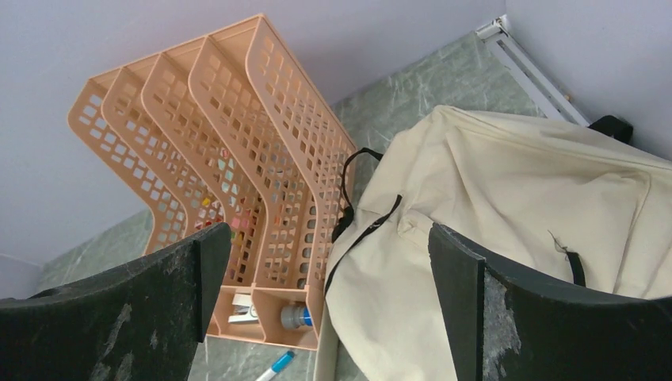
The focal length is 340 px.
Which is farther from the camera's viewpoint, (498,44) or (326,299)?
(498,44)

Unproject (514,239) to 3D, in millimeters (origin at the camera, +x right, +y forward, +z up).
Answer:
(190, 377, -56)

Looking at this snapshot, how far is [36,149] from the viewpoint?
599mm

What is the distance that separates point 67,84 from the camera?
1.720 ft

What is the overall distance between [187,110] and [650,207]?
0.564m

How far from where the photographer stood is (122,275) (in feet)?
0.276

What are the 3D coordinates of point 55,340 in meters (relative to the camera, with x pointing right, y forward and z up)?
(-0.051, 0.060, -0.027)

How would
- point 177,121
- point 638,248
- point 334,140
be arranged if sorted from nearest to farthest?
point 638,248
point 177,121
point 334,140

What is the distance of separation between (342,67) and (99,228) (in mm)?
673

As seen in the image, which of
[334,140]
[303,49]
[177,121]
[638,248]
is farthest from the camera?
[303,49]

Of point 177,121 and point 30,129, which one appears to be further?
point 30,129

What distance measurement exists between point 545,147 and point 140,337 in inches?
18.28

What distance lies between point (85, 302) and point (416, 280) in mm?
391

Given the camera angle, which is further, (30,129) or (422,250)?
(30,129)

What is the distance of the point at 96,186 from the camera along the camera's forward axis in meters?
0.693

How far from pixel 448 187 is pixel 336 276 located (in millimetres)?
183

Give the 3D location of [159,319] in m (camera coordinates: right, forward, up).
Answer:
(-0.050, 0.093, -0.035)

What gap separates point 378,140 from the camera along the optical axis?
578 millimetres

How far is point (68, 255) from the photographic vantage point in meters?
0.815

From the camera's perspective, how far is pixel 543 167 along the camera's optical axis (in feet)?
1.427

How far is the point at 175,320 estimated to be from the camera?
100 millimetres

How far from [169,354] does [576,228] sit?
40.9 cm

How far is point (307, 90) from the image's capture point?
0.447 metres
